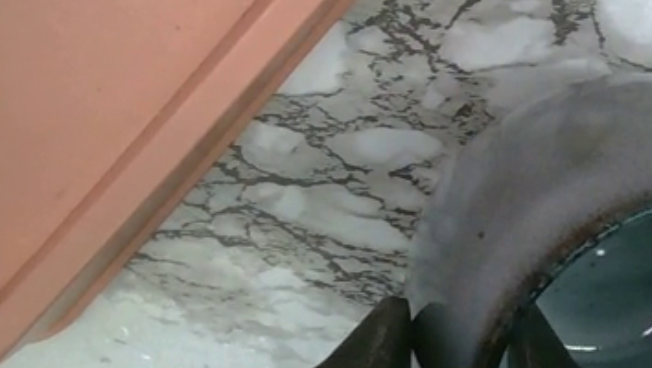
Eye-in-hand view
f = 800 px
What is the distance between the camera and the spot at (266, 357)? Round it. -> 9 inches
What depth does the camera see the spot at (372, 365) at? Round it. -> 4 inches
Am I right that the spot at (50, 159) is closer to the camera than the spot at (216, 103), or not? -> no
